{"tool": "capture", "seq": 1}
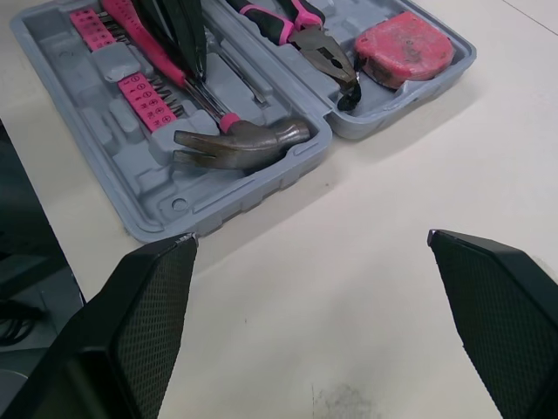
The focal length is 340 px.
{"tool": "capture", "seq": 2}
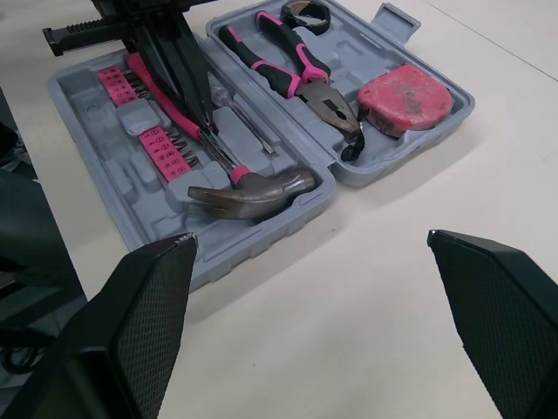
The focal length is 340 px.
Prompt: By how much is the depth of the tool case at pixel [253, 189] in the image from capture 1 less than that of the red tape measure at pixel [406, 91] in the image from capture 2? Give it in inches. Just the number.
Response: 2.8

